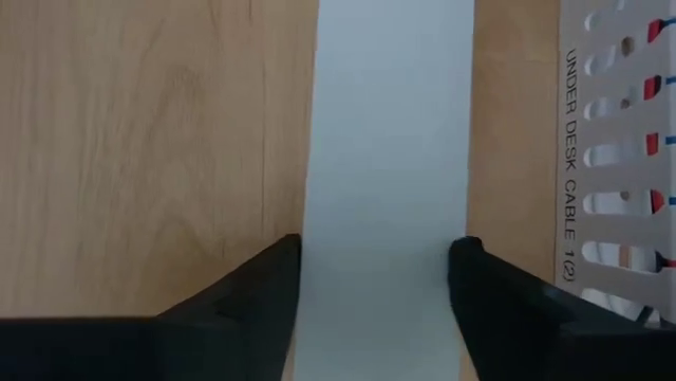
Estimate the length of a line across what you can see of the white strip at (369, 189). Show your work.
Physical span ≈ 4.8 cm
Endpoints: (307, 187), (466, 194)
Span in the image = √((466 - 307)² + (194 - 187)²) = 159 px
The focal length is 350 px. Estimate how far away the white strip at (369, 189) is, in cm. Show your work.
Distance = focal length · physical span / span in the image = 350 · 4.8 / 159 = 10.6 cm
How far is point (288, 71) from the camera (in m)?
0.115
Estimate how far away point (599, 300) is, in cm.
10.1
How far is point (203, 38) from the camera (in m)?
0.114
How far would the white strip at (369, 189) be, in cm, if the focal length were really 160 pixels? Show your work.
Distance = focal length · physical span / span in the image = 160 · 4.8 / 159 = 4.8 cm
